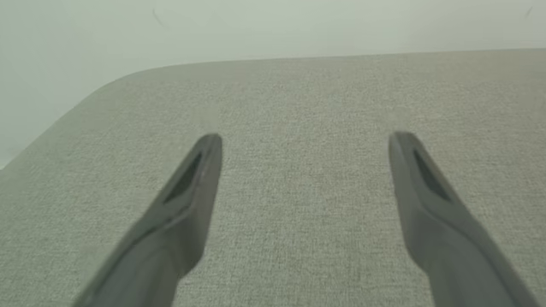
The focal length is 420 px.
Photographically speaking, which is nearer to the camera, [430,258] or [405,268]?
[430,258]

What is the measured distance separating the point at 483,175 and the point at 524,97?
4.96 inches

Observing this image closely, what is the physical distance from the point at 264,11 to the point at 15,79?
0.484 metres

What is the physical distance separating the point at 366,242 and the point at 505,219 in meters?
0.085

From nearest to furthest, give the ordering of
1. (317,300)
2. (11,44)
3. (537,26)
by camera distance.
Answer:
(317,300)
(537,26)
(11,44)

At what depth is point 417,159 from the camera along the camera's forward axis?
0.316 ft

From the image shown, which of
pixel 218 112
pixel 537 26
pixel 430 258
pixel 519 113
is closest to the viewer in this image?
pixel 430 258

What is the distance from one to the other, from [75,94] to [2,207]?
0.490m

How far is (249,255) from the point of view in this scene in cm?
25.2

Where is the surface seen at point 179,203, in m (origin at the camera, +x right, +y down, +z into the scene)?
(-0.019, 0.010, 0.087)

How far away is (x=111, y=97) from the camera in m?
0.488

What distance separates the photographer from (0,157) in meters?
0.884

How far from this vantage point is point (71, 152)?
0.385 meters

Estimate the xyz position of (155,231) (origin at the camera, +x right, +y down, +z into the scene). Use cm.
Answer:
(-2.2, 1.5, 8.1)

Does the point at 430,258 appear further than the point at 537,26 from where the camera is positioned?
No

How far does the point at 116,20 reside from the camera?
69.8 centimetres

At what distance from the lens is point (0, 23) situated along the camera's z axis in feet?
2.384

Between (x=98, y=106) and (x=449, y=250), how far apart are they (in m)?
0.462

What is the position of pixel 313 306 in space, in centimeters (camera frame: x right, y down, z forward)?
(2.2, 8.1, 22.3)

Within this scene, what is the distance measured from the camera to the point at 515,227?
23.8cm

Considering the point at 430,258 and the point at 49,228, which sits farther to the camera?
the point at 49,228

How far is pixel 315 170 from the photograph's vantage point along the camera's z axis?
11.87 inches

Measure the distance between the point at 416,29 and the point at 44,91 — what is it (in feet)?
2.214
